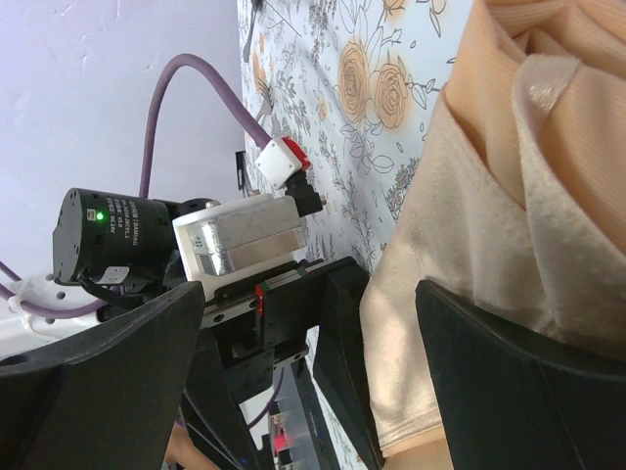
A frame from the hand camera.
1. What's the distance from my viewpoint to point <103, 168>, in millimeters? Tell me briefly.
Point <103, 168> has a depth from the camera of 651 millimeters.
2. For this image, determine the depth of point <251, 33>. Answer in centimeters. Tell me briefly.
The camera sees point <251, 33> at a depth of 42.3 centimeters.
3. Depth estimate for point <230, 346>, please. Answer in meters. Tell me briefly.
Point <230, 346> sits 0.216 meters from the camera.
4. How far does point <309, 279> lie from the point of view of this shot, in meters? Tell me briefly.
Looking through the camera, point <309, 279> is about 0.209 meters away.
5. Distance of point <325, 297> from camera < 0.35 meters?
Yes
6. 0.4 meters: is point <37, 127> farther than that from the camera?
Yes
